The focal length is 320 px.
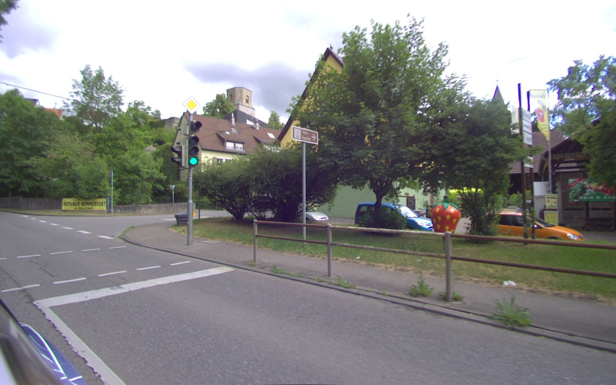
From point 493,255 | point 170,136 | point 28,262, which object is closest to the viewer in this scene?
point 493,255

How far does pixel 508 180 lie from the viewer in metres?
8.76

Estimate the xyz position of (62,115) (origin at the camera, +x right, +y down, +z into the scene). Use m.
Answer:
(-30.63, -9.45, 40.78)

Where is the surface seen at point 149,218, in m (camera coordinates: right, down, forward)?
(-13.35, 2.24, 27.72)

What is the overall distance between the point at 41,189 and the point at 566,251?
42.3 meters

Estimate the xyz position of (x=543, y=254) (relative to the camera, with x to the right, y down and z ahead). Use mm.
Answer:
(5423, 1381, 7231)

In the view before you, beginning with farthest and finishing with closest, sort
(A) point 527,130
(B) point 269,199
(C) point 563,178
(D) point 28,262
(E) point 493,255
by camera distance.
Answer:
(C) point 563,178 > (B) point 269,199 > (A) point 527,130 > (D) point 28,262 > (E) point 493,255

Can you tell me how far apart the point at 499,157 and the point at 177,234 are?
38.9 feet

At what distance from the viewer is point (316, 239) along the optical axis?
1082 cm

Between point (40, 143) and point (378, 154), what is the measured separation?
124 feet

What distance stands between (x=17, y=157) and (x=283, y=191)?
33.9 metres

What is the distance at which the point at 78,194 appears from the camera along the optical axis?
93.9ft

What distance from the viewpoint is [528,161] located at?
318 inches

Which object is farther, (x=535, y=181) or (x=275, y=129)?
(x=275, y=129)

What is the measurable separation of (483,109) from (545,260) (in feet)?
13.1

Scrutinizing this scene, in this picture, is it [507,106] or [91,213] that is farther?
[91,213]

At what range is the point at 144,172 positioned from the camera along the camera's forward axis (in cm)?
3277

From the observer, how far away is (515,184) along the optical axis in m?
8.83

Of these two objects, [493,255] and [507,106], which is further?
[507,106]

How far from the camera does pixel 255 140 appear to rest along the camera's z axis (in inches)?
2091

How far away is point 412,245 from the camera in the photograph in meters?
9.25

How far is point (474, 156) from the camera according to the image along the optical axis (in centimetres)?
847

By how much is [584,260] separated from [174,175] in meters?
46.4
